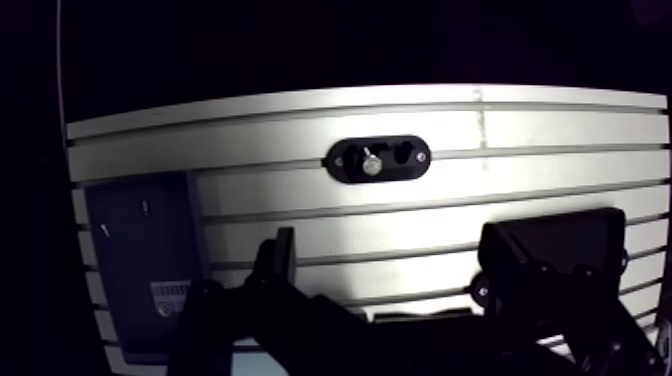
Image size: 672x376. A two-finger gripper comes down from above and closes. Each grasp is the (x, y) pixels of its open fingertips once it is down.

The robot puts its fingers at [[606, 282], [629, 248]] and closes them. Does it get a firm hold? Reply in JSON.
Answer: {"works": true}

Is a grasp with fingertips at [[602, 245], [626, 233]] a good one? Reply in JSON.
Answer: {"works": true}

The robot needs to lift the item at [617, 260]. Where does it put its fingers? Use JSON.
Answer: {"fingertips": [[602, 250], [629, 236]]}

